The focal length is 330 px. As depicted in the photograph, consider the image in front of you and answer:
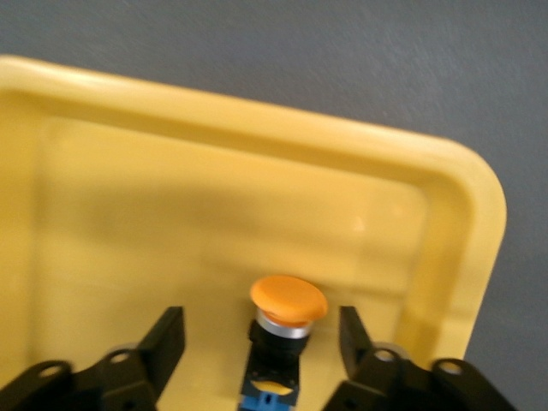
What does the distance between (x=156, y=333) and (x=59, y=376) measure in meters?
0.035

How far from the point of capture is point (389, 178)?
17.2cm

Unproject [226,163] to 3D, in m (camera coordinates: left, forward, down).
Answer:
(0.027, 0.177, -0.023)

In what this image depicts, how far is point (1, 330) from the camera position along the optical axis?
188 mm

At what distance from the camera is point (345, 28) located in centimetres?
16.4

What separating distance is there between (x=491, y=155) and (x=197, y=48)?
16.2 centimetres

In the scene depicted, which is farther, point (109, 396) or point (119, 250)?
point (119, 250)

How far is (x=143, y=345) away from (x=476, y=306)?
147mm

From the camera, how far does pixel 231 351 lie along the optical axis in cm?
19.7

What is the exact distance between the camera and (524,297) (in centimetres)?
18.2

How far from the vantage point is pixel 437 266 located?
0.168 meters

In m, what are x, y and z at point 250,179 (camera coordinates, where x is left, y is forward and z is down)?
(0.014, 0.178, -0.015)

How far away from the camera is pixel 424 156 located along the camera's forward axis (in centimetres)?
14.8

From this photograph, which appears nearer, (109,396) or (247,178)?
(109,396)

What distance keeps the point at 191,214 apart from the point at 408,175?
116mm

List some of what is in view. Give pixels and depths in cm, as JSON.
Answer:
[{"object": "tray", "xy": [215, 215], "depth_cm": 18.3}]

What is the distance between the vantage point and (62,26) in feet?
0.564

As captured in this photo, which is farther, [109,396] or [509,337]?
[509,337]
